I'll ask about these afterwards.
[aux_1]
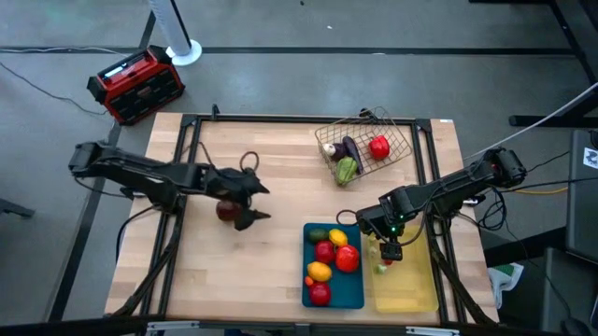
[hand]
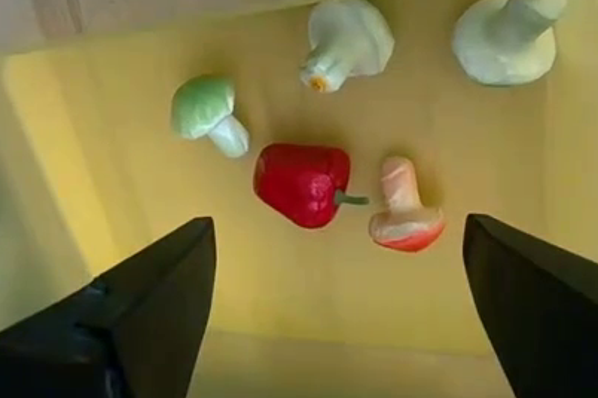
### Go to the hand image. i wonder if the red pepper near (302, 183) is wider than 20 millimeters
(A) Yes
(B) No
(A) Yes

